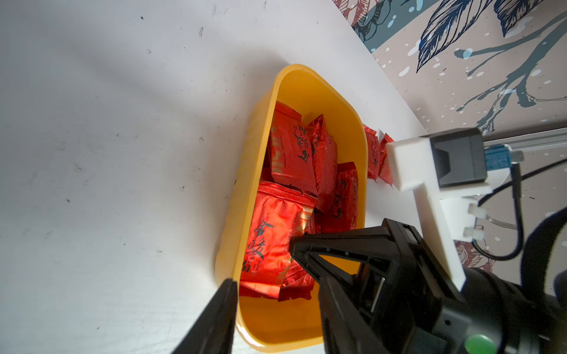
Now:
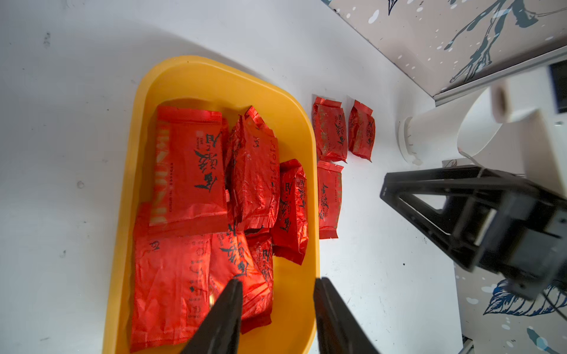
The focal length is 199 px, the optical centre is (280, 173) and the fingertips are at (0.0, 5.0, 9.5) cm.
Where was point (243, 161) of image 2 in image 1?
[322, 151]
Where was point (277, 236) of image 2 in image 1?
[327, 222]
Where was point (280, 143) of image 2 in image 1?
[339, 149]
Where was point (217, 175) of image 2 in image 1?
[309, 154]
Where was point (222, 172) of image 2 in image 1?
[311, 153]
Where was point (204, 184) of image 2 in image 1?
[302, 156]
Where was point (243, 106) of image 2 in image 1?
[317, 114]
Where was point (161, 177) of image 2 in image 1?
[277, 142]
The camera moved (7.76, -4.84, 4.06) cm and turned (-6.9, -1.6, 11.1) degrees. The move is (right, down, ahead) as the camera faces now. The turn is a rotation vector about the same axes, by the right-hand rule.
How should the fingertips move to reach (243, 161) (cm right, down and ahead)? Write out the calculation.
In image 1: (322, 151)
Lens distortion: small
With the camera's turn undone = (322, 151) rotated by (6.9, 1.6, -11.1) degrees = (321, 118)
Disparity in x = 321 - 243 = 78 px
Pixels from centre = 321 - 280 = 41 px
Depth = (focal length · move right - pixels from centre · move ahead) / disparity = (199 · 7.76 - 41 · 4.06) / 78 = (1544.24 - 166.46) / 78 = 1377.78 / 78 = 17.7 cm
Right of the camera = (x - centre x) · depth / focal length = (243 - 280) · 17.7 / 199 = -3.3 cm
Down from the camera = (y - centre y) · depth / focal length = (161 - 173) · 17.7 / 199 = -1.1 cm
Offset = (right, down, depth) - fingertips = (-3.3, -1.1, 17.7) - (0.0, 5.0, 9.5) = (-3.3, -6.1, 8.2) cm
Would the fingertips close on that exact spot? no
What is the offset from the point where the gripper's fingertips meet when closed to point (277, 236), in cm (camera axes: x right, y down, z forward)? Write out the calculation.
In image 1: (327, 222)
Lens distortion: small
With the camera's turn undone = (327, 222) rotated by (6.9, 1.6, -11.1) degrees = (338, 187)
Disparity in x = 338 - 277 = 61 px
Pixels from centre = 338 - 280 = 58 px
Depth = (focal length · move right - pixels from centre · move ahead) / disparity = (199 · 7.76 - 58 · 4.06) / 61 = (1544.24 - 235.48) / 61 = 1308.76 / 61 = 21.5 cm
Right of the camera ≈ -0.3 cm
Down from the camera ≈ 6.5 cm
Offset = (right, down, depth) - fingertips = (-0.3, 6.5, 21.5) - (0.0, 5.0, 9.5) = (-0.3, 1.5, 12.0) cm
Would the fingertips close on that exact spot? no
